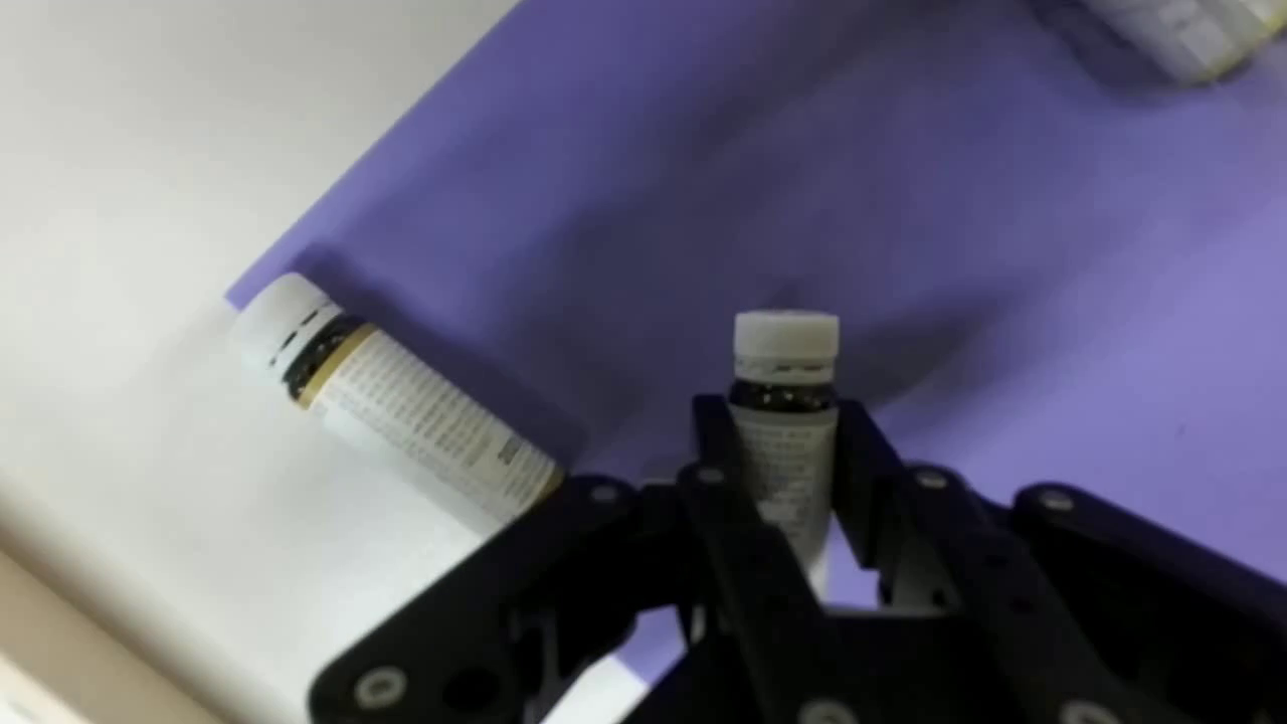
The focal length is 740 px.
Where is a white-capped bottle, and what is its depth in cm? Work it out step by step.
Position in the image: (386, 403)
Edge pixels: (362, 448), (425, 364)
Apparent size = sqrt((425 - 362)^2 + (448 - 364)^2) = 105 px
Actual size: about 2.2 cm
Depth = focal length * actual size / apparent size = 740 * 2.2 / 105 = 15.5 cm
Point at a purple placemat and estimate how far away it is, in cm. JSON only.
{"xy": [677, 162], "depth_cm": 17.4}
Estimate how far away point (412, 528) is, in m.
0.19
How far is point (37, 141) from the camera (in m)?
0.17
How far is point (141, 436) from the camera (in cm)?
17.9
